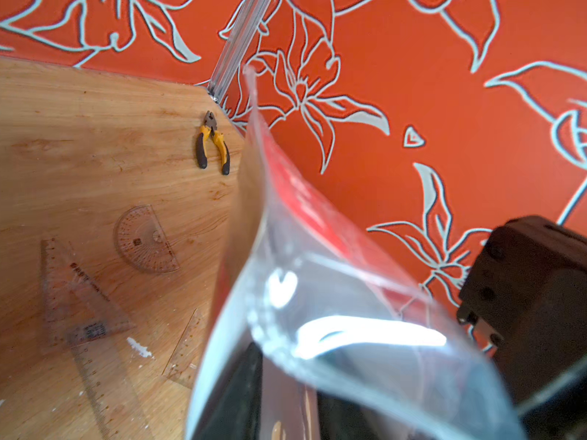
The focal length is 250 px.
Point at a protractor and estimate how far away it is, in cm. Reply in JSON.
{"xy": [146, 241], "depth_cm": 31.3}
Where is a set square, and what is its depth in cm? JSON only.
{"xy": [76, 297], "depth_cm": 24.1}
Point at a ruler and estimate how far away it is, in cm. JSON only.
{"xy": [96, 384], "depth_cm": 21.6}
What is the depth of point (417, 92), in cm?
45.1
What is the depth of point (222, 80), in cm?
64.6
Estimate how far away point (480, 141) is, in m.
0.42
